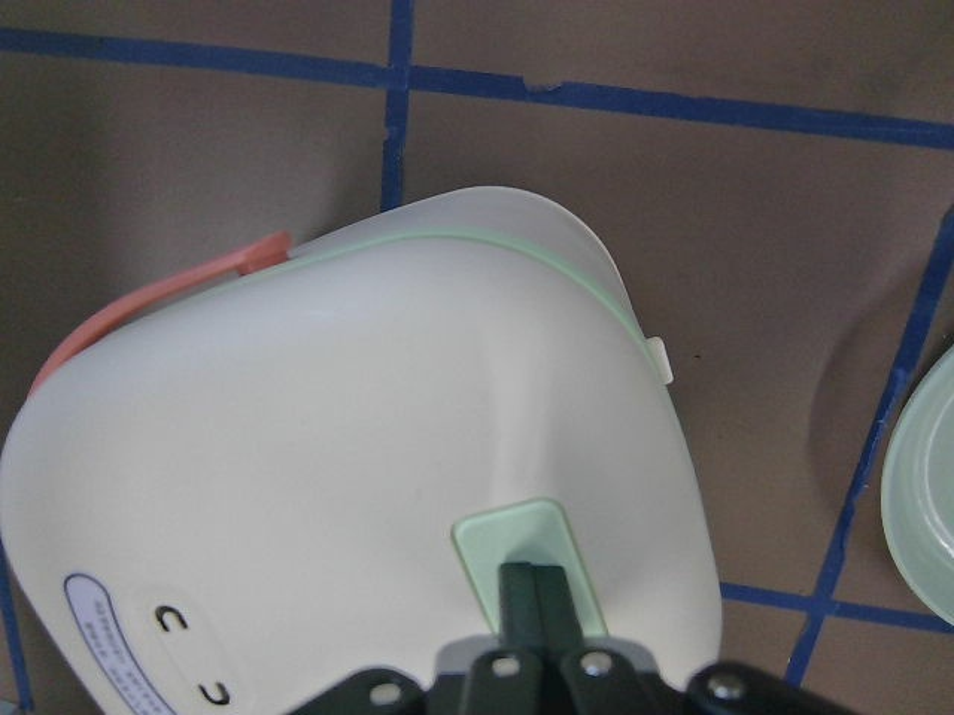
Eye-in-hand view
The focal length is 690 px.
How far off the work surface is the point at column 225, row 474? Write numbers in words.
Nineteen centimetres.
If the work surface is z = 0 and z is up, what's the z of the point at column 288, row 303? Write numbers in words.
Seventeen centimetres.
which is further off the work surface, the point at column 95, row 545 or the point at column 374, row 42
The point at column 95, row 545.
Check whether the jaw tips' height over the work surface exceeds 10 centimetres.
Yes.
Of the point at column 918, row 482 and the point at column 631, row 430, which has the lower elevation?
The point at column 918, row 482.
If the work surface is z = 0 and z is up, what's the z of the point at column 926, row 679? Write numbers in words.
Zero centimetres.
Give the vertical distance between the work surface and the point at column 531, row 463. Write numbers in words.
Eighteen centimetres.
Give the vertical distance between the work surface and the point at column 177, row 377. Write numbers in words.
Eighteen centimetres.
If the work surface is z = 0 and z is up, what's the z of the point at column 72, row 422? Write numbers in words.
Nineteen centimetres.
